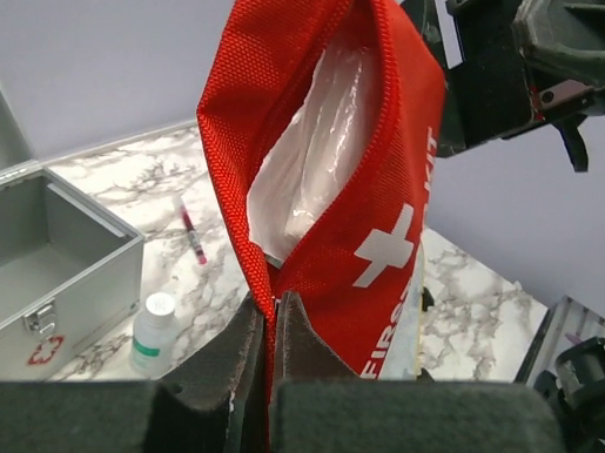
* **closest between point (241, 211) and point (361, 335):** Point (241, 211).
* **point (342, 15) depth value:** 13.4 cm.
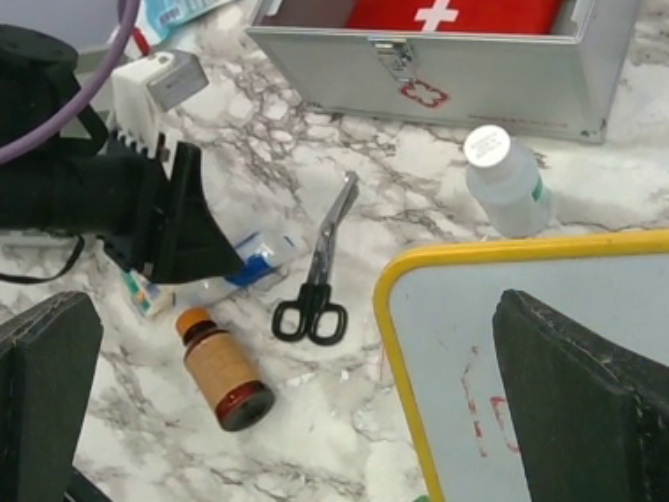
* **closest between point (433, 259) and point (323, 106):** Point (433, 259).
* **point (22, 367) depth value:** 11.0 cm.
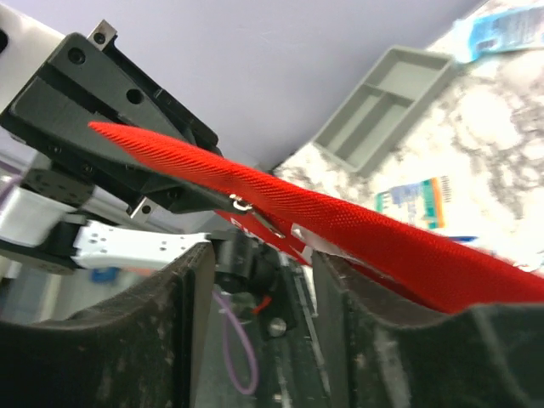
* **closest between point (450, 393) and point (330, 147):** Point (450, 393).
* **point (125, 363) depth value:** 6.1 cm.
